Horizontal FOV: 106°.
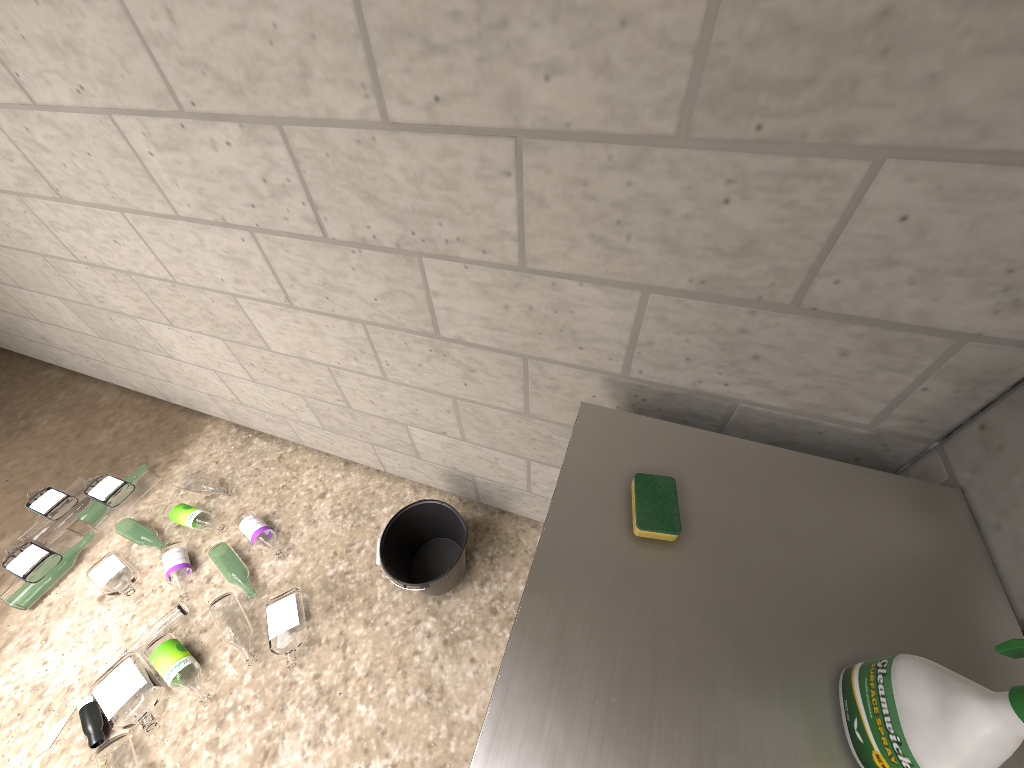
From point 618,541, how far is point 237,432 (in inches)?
79.85

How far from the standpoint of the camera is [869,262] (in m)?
0.54

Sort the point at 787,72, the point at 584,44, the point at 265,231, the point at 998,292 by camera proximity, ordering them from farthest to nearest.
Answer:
the point at 265,231 > the point at 998,292 > the point at 584,44 > the point at 787,72

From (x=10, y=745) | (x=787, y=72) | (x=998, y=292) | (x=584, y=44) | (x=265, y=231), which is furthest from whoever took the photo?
(x=10, y=745)

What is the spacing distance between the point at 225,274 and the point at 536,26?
1023 millimetres

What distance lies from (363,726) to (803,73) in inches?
68.00

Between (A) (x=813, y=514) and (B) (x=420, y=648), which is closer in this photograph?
(A) (x=813, y=514)

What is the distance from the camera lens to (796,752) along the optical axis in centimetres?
43.7

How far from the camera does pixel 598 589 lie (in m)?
0.56

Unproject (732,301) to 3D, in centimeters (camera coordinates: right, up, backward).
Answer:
(36.3, 13.6, -64.3)

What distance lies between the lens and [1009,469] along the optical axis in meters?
0.57

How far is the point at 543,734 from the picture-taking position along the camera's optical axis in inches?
18.00

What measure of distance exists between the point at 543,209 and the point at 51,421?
288.0cm

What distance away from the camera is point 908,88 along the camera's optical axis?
412 mm

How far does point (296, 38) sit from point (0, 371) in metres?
3.29

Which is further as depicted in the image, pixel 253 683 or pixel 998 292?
pixel 253 683

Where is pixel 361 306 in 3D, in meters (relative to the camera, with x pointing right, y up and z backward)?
(-0.376, 0.194, -0.975)

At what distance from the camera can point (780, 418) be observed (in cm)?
77.9

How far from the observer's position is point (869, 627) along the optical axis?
0.51 m

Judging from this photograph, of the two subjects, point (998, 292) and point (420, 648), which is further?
point (420, 648)

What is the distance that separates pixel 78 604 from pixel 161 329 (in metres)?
1.05

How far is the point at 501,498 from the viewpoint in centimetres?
151.9

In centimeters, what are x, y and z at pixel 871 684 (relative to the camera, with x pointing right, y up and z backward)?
(38.8, -32.4, -42.1)
